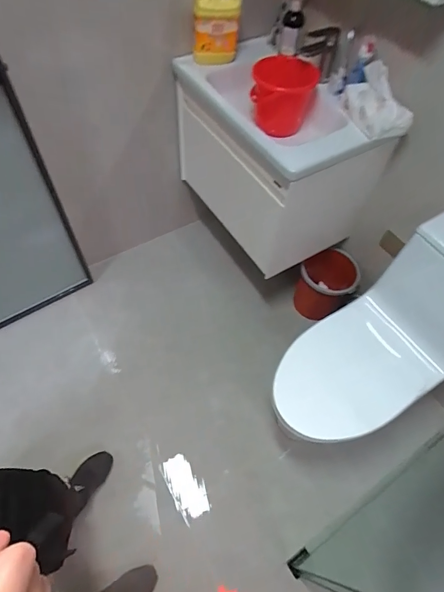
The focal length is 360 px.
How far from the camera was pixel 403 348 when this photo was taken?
3.868ft

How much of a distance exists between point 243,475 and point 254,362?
0.472 meters

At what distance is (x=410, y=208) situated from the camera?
4.728ft

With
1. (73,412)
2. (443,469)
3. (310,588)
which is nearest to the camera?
(310,588)

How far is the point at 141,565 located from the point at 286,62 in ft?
5.623

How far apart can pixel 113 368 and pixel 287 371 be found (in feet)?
2.996

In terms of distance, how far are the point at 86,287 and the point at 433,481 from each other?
1660 millimetres

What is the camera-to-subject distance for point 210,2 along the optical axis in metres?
1.194

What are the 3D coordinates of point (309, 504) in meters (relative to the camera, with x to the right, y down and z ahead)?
(0.324, 0.771, 1.341)

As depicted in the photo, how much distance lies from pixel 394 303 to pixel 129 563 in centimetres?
123.9

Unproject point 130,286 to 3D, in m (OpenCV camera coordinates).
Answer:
(-0.452, -0.045, 1.797)

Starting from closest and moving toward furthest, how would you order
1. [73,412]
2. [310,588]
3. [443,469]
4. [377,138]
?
[377,138] < [310,588] < [443,469] < [73,412]

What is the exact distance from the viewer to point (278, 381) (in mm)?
1103

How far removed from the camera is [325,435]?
1.038 m

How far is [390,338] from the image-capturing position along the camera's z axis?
1.201 metres

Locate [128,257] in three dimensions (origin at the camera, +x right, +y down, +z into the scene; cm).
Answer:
(-46.8, -19.0, 182.3)

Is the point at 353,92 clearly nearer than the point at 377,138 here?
No

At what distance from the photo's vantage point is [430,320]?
1.175 metres

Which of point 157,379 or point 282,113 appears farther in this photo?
point 157,379

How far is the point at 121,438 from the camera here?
1603mm

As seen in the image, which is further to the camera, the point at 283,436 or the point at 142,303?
the point at 142,303

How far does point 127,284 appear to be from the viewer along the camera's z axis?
179.6cm

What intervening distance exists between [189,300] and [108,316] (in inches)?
15.76
